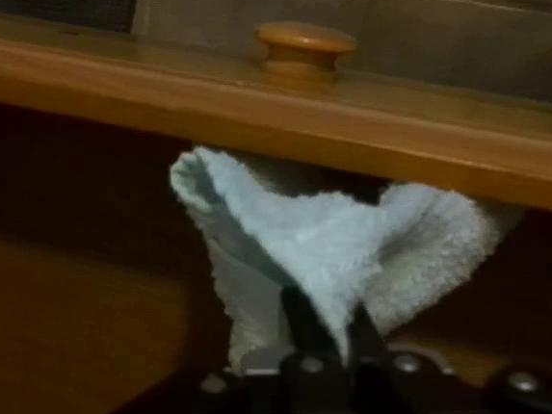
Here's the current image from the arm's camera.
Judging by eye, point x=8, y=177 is 0.421 metres from the camera.
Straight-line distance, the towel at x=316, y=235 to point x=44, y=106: 0.137 metres.
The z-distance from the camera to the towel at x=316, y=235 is 0.167 metres.
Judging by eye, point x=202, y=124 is 0.246 metres from the camera.
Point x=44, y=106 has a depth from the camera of 0.255 metres.
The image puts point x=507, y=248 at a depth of 0.377 metres.
